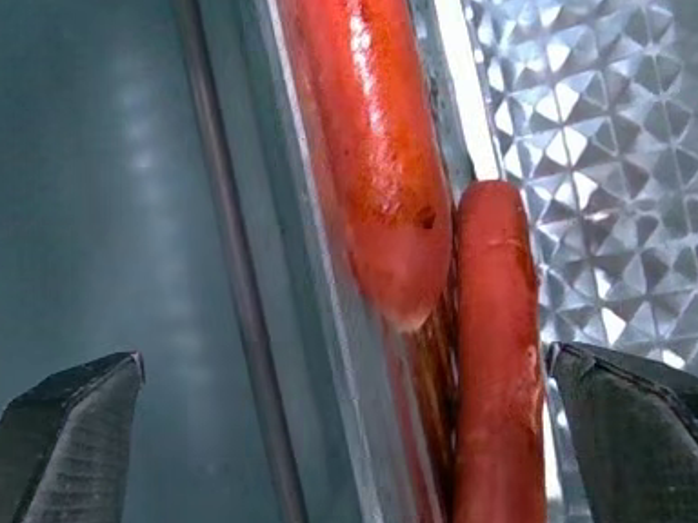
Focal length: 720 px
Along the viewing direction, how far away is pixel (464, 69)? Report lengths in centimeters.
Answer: roughly 23.2 centimeters
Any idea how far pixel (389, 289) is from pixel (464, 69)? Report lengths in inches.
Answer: roughly 5.7 inches
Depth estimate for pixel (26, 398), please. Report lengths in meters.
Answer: roughly 0.076 meters
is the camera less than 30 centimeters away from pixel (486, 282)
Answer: yes
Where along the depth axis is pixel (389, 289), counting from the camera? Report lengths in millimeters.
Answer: roughly 107 millimeters
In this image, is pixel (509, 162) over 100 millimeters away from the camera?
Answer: yes
